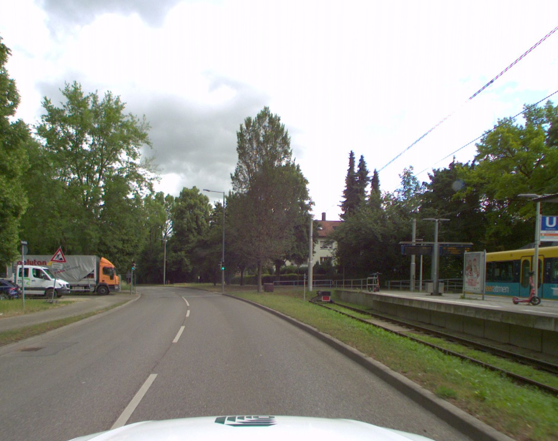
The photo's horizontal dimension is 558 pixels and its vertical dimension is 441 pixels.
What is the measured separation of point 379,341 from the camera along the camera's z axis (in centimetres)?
735

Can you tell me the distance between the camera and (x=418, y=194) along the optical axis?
43.9m

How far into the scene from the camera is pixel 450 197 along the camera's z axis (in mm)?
42552

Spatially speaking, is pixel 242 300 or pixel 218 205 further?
pixel 218 205

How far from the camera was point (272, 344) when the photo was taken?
8.16 m

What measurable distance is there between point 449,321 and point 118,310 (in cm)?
1489

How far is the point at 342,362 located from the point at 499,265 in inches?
842

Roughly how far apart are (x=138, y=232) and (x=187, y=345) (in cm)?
3045

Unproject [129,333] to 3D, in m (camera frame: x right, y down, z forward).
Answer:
(-4.34, 3.16, 9.81)

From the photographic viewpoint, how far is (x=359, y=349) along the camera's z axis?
22.0 ft

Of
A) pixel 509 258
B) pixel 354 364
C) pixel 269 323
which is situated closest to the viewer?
pixel 354 364

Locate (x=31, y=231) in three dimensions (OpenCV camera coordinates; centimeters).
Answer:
(-2071, 83, 2867)

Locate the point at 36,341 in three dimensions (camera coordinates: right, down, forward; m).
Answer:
(-6.05, 2.93, 8.20)

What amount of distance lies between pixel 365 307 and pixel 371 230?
1622cm

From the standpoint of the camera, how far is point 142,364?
6129 millimetres

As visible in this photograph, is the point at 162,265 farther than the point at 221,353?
Yes

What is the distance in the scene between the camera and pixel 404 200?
4578 centimetres

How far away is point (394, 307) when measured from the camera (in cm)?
2039

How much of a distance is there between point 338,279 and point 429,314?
1018 inches

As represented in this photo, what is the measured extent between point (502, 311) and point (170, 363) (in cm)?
969

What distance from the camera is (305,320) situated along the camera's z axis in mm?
11097

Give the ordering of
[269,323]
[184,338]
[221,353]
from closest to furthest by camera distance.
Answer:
[221,353]
[184,338]
[269,323]

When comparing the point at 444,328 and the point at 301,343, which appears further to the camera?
the point at 444,328
